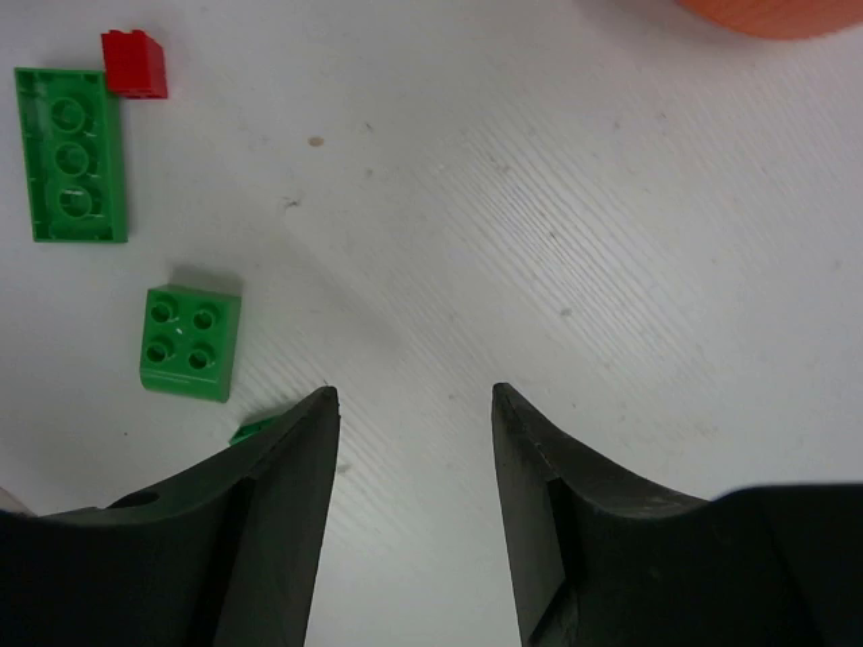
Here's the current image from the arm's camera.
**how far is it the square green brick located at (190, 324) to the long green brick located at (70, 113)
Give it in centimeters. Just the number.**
9.2

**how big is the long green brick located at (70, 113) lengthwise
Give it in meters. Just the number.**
0.062

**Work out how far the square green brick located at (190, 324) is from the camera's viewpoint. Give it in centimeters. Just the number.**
20.9

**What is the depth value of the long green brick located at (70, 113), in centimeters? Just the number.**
20.1

